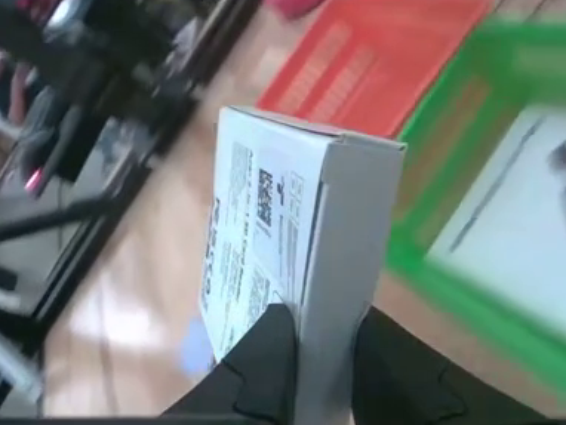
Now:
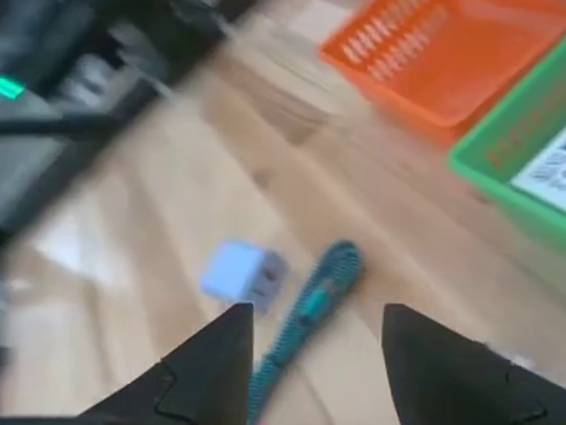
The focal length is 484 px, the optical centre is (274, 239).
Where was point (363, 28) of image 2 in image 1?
[287, 83]
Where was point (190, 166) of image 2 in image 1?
[178, 235]
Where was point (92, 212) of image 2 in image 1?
[108, 290]
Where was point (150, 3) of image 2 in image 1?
[124, 86]
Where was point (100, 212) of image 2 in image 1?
[113, 290]
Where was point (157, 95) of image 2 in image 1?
[148, 168]
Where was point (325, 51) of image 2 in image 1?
hidden
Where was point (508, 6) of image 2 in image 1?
[414, 32]
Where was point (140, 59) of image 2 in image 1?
[128, 138]
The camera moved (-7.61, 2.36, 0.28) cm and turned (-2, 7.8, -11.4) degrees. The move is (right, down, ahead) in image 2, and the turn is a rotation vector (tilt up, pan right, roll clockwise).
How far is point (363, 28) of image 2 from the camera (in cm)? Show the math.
Match in image 1: (287, 83)
Lens distortion: small
Corrected for the turn = (287, 83) rotated by (2, -7.8, 11.4) degrees = (254, 63)
Disparity in x = 254 − 363 = -109 px
Pixels from centre = 254 − 274 = -20 px
Depth = (focal length × move right − pixels from centre × move ahead) / disparity = (484 × (-7.61) − (-20) × 0.28) / (-109) = (-3683.24 − (-5.6)) / (-109) = -3677.64 / (-109) = 33.7 cm
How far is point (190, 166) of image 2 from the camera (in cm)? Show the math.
Match in image 1: (178, 235)
Lens distortion: small
Corrected for the turn = (178, 235) rotated by (2, -7.8, 11.4) degrees = (112, 191)
Disparity in x = 112 − 190 = -78 px
Pixels from centre = 112 − 274 = -162 px
Depth = (focal length × move right − pixels from centre × move ahead) / disparity = (484 × (-7.61) − (-162) × 0.28) / (-78) = (-3683.24 − (-45.36)) / (-78) = -3637.88 / (-78) = 46.6 cm
